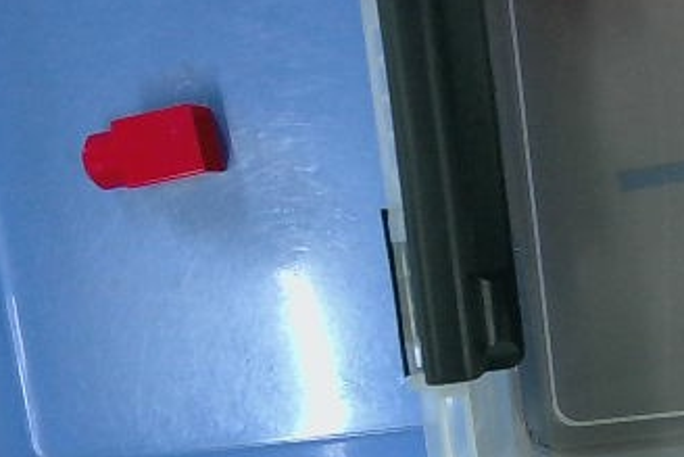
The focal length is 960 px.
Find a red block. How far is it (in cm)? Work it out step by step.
Location: (165, 145)
Edges: (84, 161), (219, 134)
Size in the image = sqrt((219 - 84)^2 + (161 - 134)^2) = 138 px
Actual size: about 6.1 cm
Depth = focal length * actual size / size in the image = 960 * 6.1 / 138 = 42.4 cm
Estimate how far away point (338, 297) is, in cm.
47.0
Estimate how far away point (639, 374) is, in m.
0.471
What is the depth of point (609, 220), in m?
0.460
